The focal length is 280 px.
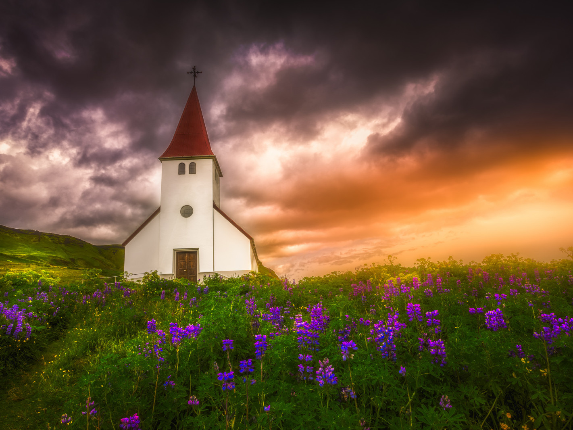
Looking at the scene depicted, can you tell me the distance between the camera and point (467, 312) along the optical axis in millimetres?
5334

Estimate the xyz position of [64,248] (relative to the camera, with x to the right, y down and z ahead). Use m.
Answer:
(-61.73, 9.34, 76.16)

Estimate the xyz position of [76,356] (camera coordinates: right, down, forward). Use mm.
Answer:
(-4281, 2890, 5587)

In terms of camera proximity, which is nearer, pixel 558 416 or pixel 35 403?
pixel 558 416

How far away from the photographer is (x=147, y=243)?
21.1m

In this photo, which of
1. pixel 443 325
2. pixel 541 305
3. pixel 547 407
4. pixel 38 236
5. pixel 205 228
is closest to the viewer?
pixel 547 407

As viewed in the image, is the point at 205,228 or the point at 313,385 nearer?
the point at 313,385

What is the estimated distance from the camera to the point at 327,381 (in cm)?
247

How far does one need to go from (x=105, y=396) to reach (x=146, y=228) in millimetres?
20434

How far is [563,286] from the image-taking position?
7002 millimetres

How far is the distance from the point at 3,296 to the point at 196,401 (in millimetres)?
8869

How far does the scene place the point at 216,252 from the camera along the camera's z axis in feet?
68.9

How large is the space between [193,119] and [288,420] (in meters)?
26.0

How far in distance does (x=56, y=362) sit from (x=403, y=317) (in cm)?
670

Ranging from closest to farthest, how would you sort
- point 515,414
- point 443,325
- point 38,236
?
point 515,414 → point 443,325 → point 38,236

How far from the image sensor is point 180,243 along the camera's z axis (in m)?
20.8

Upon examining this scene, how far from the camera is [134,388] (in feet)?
9.66

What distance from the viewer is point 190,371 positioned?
3449 mm

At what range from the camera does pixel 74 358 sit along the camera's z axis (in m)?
5.57

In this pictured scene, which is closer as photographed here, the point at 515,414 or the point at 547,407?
the point at 547,407

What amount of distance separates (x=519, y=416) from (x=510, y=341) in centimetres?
67

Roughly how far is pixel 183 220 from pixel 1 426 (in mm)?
18271

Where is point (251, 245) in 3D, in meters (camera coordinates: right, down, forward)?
(-2.83, 2.40, 21.94)
